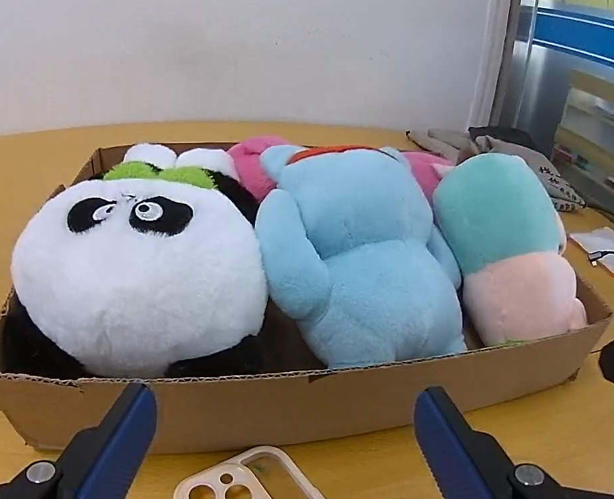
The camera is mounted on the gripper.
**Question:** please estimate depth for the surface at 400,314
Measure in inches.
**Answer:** 9.3 in, roughly.

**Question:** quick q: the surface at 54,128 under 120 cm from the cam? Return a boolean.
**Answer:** true

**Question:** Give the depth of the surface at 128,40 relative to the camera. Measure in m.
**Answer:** The surface at 128,40 sits about 0.760 m away.

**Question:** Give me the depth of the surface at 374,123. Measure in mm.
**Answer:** Estimated at 1006 mm.

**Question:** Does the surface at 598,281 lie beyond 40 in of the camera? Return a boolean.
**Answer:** false

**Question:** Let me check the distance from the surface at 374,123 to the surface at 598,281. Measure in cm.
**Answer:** Close to 68.1 cm.

